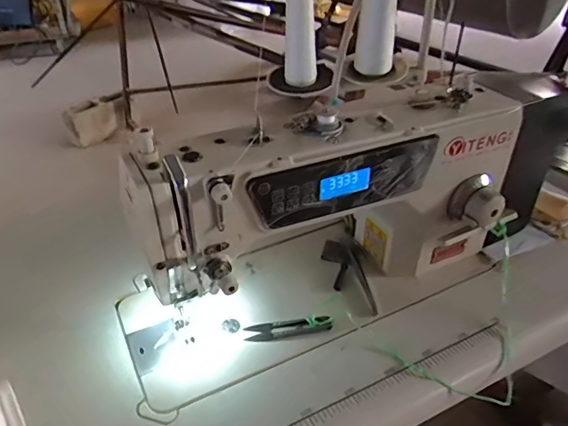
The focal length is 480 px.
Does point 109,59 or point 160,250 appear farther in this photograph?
point 109,59

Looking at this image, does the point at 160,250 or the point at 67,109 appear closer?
the point at 160,250

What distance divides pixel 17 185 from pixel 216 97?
3.204ft

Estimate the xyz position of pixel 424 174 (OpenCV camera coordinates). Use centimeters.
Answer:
(14.1, -3.8, 48.4)

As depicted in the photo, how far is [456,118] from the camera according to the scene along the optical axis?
0.49 metres

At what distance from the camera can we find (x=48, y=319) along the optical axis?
7.085 feet

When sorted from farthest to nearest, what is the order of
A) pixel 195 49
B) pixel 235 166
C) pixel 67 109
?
pixel 67 109 > pixel 195 49 > pixel 235 166

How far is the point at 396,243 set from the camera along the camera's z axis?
55.7 centimetres

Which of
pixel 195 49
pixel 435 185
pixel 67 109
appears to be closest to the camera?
pixel 435 185

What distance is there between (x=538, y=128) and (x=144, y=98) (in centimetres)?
174.2

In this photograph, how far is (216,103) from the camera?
74.08 inches

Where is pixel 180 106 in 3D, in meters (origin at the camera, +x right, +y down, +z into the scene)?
(-0.432, -0.443, 1.981)

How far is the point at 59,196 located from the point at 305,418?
1953 millimetres

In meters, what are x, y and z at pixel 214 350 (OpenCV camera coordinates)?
(-0.077, 0.152, 0.526)

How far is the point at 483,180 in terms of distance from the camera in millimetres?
528

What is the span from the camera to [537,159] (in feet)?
2.10

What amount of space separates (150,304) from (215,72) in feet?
4.55

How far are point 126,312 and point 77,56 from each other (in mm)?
1697

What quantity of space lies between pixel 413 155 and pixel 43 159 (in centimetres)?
198.0

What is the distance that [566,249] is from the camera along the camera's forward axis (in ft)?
2.08

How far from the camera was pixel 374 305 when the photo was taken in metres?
0.55

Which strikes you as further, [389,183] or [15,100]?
[15,100]

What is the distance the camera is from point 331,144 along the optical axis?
0.45 meters
